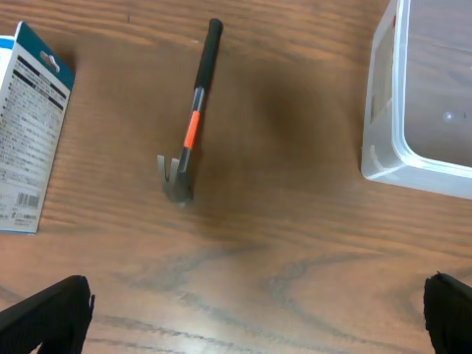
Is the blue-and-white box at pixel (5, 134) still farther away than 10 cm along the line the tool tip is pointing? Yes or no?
yes
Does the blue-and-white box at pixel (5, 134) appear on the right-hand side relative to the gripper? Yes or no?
no
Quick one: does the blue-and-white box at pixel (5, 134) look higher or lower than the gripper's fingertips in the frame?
higher
